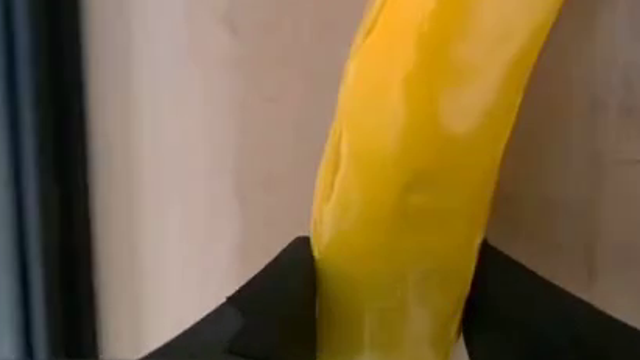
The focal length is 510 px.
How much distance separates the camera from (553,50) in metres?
0.10

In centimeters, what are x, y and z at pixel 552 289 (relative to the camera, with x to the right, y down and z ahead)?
(3.7, 1.7, 7.8)

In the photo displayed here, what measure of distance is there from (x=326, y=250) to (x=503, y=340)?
0.03m

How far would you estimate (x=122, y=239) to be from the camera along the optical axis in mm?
166

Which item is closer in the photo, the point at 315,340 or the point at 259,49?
the point at 315,340

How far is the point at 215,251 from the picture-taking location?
0.487ft

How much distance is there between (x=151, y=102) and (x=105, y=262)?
57 mm

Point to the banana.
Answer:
[439, 112]

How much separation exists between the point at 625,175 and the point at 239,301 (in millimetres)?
78

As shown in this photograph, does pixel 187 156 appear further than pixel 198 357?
Yes

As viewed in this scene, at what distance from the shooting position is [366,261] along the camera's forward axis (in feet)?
0.28

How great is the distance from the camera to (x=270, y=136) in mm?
137

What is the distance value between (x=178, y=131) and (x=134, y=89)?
2.2cm

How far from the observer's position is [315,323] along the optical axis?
3.61 inches

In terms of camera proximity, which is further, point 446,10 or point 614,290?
point 614,290

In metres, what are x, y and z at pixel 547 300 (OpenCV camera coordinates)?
(0.034, 0.018, 0.074)

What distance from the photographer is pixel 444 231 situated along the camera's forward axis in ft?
0.27

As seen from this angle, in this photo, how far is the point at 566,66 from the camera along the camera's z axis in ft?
0.33
